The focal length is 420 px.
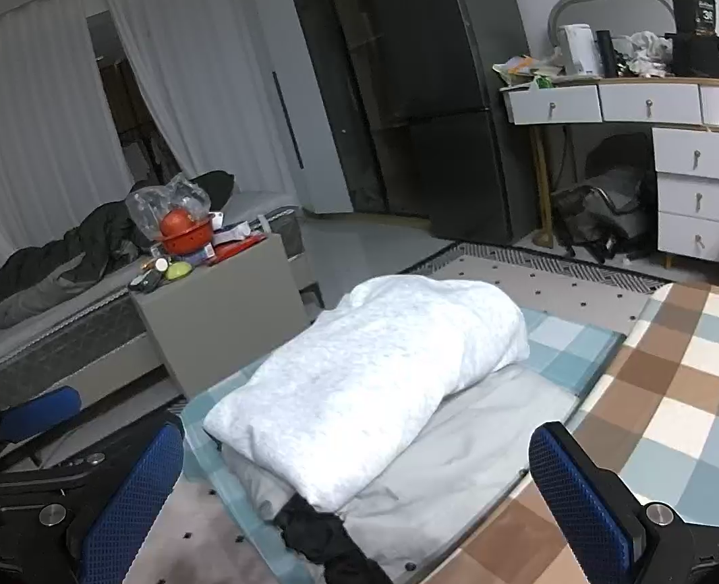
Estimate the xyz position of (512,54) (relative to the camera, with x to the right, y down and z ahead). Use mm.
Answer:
(710, -1096, 1595)

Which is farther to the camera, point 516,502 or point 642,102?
point 642,102

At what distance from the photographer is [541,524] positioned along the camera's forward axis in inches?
10.96

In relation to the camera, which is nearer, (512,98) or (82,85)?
(512,98)

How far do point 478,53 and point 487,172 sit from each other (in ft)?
1.775

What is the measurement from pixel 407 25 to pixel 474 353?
178.3cm

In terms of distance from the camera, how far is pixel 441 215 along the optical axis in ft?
7.069

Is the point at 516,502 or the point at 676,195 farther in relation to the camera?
the point at 676,195

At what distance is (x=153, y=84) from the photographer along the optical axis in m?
2.503

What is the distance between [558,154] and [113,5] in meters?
3.102

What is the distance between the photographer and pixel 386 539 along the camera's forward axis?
346 millimetres

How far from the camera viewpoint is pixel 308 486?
355mm

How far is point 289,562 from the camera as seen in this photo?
1.271ft

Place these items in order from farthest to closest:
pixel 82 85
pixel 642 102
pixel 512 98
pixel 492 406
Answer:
pixel 82 85, pixel 512 98, pixel 642 102, pixel 492 406

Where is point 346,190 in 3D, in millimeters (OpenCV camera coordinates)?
(-90, -702, 2819)

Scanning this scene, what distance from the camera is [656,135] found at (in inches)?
43.29

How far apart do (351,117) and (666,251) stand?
1.909 m

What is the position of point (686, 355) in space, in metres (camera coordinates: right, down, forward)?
(0.396, 0.075, 0.384)

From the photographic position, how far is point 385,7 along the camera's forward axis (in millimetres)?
1691

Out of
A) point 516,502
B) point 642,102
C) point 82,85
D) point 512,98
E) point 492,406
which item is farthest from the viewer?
point 82,85

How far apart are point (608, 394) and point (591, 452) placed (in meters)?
0.084

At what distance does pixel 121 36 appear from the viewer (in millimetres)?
2213

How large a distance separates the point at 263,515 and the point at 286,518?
0.044 meters
